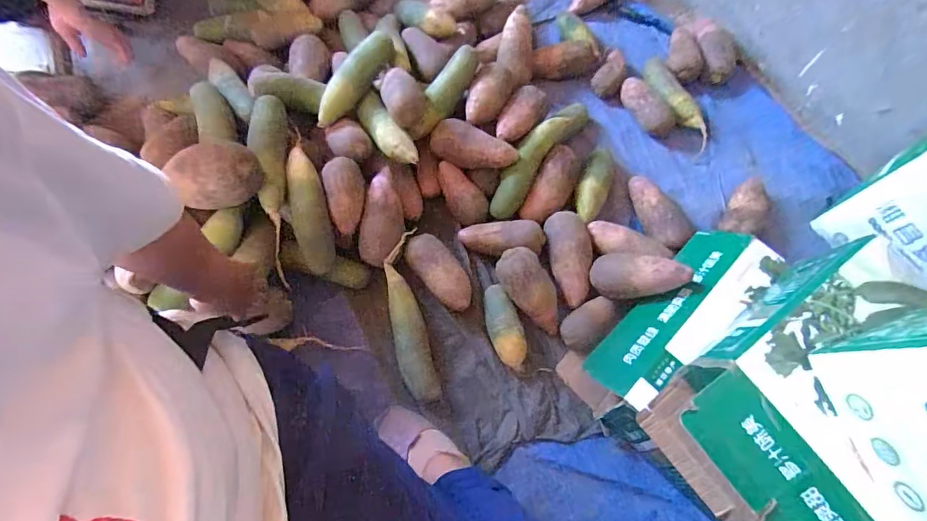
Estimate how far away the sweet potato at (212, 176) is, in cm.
66.0
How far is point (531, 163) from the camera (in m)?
0.82
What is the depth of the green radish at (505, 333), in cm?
75.8
